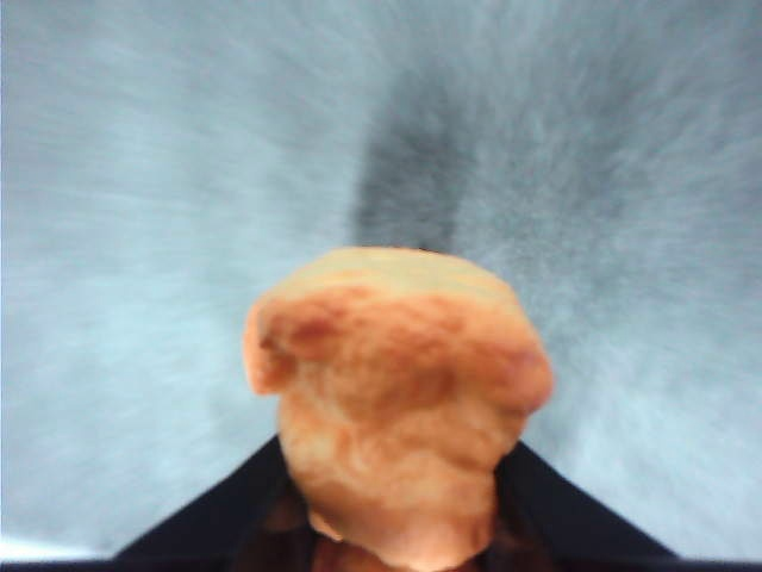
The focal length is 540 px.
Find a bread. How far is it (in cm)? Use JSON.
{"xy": [398, 395], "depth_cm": 7.6}
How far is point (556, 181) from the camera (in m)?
0.12
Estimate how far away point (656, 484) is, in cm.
14.5
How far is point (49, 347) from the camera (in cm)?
16.5
